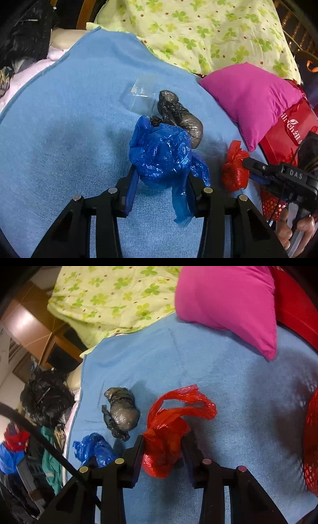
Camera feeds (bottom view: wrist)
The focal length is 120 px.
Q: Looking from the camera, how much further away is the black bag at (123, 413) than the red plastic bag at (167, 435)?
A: About 8.2 centimeters
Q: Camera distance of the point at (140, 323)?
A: About 57.5 centimeters
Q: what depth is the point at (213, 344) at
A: About 21.4 centimeters
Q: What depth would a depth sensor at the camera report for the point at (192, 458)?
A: About 7.9 centimeters
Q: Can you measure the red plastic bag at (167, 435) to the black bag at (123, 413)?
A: About 11.0 centimeters
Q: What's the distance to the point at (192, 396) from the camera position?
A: About 14.3 centimeters
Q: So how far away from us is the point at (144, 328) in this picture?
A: About 53.0 centimeters
